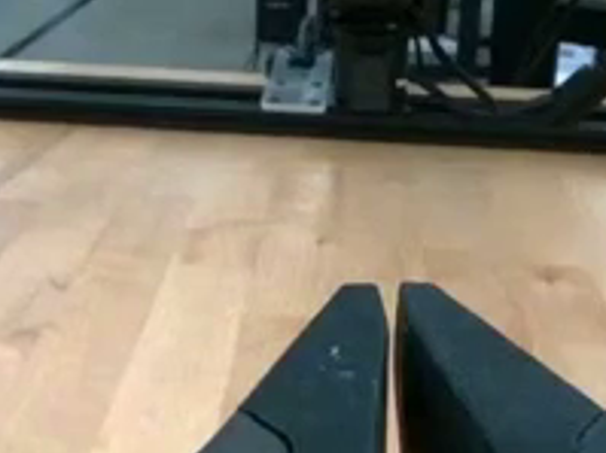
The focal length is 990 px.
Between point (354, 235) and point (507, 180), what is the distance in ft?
0.504

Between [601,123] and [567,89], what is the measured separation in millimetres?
40

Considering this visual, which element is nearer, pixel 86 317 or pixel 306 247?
pixel 86 317

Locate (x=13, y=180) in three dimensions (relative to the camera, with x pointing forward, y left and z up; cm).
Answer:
(65.3, 19.2, 3.1)

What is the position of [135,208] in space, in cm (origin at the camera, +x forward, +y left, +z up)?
(61.8, 10.5, 1.2)

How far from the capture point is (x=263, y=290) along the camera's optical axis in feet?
1.719

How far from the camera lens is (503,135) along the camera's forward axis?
75.3 centimetres

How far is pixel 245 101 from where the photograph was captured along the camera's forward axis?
796mm

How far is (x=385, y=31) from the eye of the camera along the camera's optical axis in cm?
74.0

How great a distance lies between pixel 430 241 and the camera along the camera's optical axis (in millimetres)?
591

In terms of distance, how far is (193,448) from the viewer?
1.294 feet

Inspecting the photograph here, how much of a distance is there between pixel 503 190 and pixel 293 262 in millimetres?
188

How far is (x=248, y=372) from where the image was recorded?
0.449m

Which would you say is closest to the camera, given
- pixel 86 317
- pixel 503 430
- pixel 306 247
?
pixel 503 430

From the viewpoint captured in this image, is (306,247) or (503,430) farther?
(306,247)

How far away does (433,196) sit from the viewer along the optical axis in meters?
0.655

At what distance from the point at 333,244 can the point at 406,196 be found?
9.3 centimetres

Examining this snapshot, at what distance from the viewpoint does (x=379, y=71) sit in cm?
75.0

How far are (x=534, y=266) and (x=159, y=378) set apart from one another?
235mm

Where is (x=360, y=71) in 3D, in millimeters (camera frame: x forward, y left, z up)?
(752, -44, 120)

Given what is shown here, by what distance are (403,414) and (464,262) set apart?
479 mm

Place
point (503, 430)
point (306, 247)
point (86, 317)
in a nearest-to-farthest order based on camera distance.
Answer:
point (503, 430)
point (86, 317)
point (306, 247)
